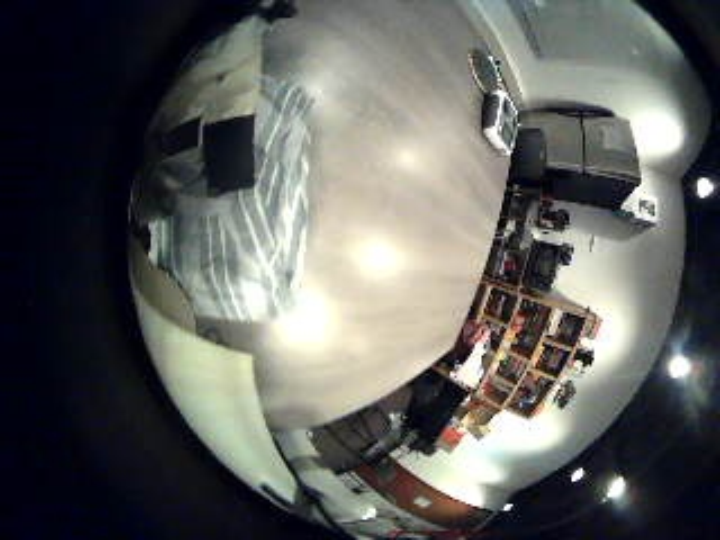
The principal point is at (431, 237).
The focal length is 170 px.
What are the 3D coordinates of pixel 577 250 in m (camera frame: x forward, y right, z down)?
(1.618, 1.735, 0.155)

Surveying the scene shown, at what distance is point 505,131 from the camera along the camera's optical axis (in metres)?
0.402

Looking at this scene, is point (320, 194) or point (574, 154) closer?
point (320, 194)

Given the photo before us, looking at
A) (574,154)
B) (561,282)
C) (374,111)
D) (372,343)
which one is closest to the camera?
(374,111)

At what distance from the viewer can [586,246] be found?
1.552m

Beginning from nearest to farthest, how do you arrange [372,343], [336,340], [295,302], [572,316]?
1. [295,302]
2. [336,340]
3. [372,343]
4. [572,316]

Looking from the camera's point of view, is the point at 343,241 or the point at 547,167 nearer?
the point at 343,241

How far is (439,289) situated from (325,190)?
316 millimetres

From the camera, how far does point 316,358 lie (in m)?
0.182

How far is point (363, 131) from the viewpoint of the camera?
0.183 m

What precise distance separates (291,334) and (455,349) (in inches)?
60.10

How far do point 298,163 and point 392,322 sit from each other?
290mm

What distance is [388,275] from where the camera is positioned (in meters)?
0.264

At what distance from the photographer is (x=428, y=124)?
26.0 centimetres

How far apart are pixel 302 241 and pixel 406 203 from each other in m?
0.157

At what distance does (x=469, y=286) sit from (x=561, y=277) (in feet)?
6.162

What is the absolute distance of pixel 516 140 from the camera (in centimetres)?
118.0

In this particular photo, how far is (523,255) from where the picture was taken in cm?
197.2

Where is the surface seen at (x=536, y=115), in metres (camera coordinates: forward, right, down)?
(1.455, 1.196, -1.393)

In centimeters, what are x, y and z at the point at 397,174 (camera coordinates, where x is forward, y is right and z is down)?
(23.8, -5.1, -9.4)

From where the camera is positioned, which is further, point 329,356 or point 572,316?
point 572,316

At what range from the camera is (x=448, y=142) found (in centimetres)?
30.9

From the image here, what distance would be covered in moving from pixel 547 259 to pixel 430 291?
1.822m
